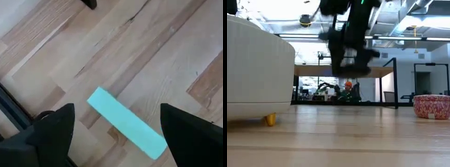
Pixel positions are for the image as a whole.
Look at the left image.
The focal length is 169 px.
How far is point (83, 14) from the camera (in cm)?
28.1
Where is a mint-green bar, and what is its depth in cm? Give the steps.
Position in the image: (127, 122)
Endpoints: (92, 93), (162, 152)
Span in the image = sqrt((162 - 92)^2 + (152 - 93)^2) = 92 px
Physical span: about 11.0 cm
Distance from the camera = focal length * physical span / span in the image = 169 * 11.0 / 92 = 20.2 cm
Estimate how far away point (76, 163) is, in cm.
24.8
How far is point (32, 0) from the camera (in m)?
0.293
